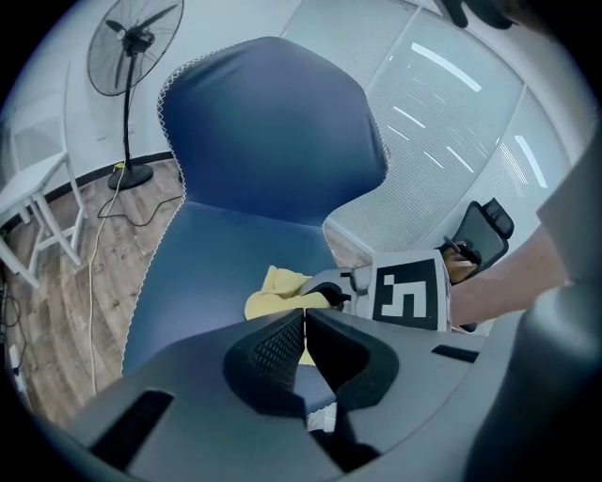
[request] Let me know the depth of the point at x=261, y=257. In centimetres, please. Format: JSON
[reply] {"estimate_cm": 26.5}
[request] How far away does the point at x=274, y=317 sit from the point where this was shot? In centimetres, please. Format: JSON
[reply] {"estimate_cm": 8.6}
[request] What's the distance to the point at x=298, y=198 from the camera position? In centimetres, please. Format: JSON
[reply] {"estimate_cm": 32.5}
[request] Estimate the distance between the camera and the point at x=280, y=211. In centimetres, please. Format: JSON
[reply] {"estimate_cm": 33.9}
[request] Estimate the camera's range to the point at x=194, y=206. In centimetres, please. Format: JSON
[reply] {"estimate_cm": 25.9}
